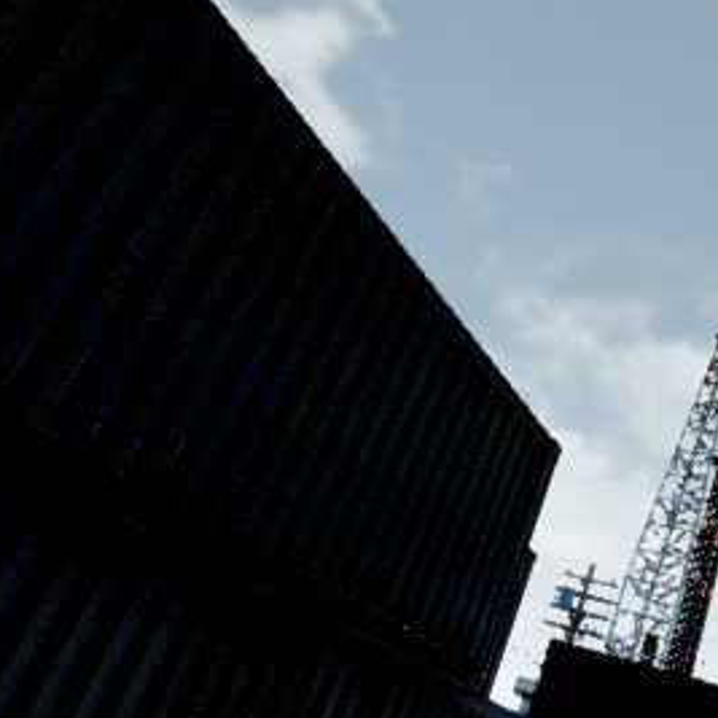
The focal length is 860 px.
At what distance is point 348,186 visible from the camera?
22.5 ft

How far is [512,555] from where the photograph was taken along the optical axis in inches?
373

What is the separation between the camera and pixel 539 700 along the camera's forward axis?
77.7ft

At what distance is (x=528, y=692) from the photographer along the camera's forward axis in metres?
49.9

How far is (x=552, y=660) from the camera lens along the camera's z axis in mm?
24059

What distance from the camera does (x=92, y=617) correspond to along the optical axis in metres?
5.57

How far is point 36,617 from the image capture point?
5.29m

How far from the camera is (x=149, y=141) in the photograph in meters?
5.53
